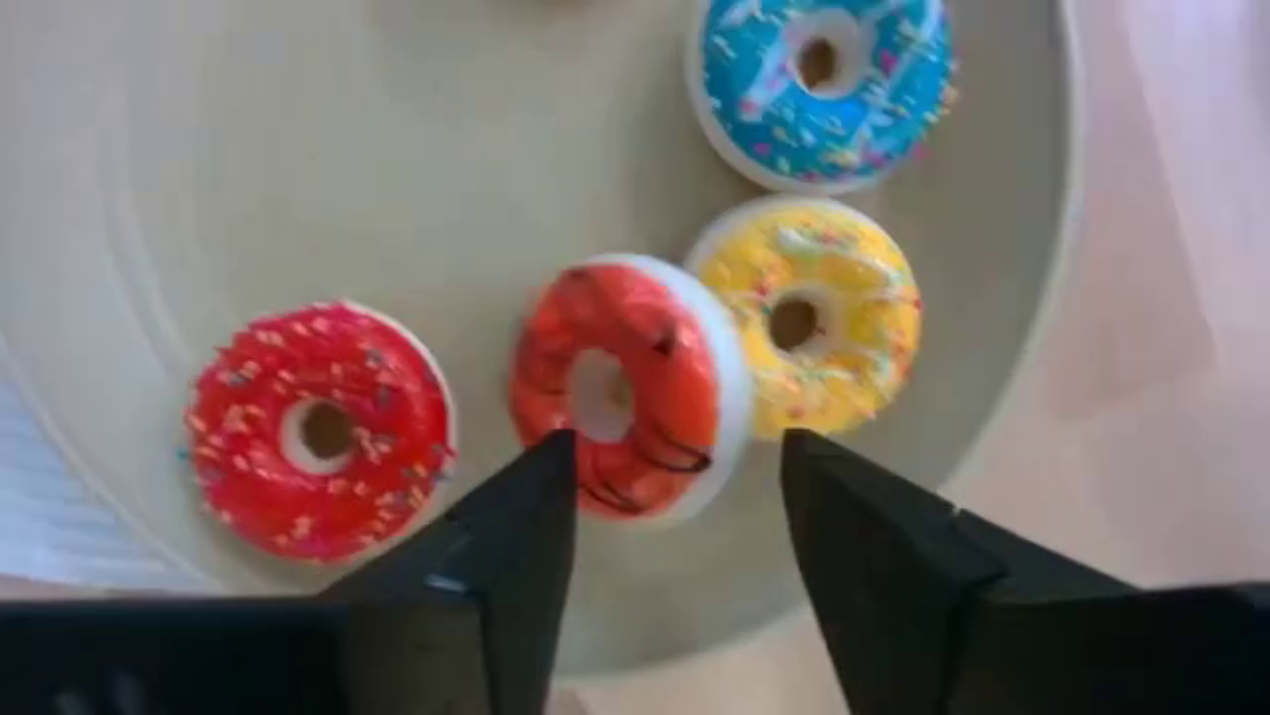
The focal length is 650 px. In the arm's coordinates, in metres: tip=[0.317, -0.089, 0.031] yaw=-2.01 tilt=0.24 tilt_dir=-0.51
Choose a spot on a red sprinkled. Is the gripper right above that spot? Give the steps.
Red sprinkled: pixel (318, 429)
Spot straight below the gripper: (693, 468)
Offset right in the picture ≈ -0.071 m
Offset up in the picture ≈ 0.002 m
Picture right, in the arm's axes = (cos(yaw), sin(yaw)) = (cos(-2.01), sin(-2.01)) = (-0.425, -0.905)
Picture up, in the arm's axes = (-sin(yaw), cos(yaw)) = (0.905, -0.425)
Move = offset right × picture right + offset up × picture up = -0.071 × (-0.425, -0.905) + 0.002 × (0.905, -0.425) = (0.032, 0.063) m
Goal = tip + move = (0.317, -0.089) + (0.032, 0.063) = (0.349, -0.026) m
Distance to move = √(0.032² + 0.063²) = 0.071 m
Lined up (within 0.02 m)? 0.071 ≥ 0.02, so no
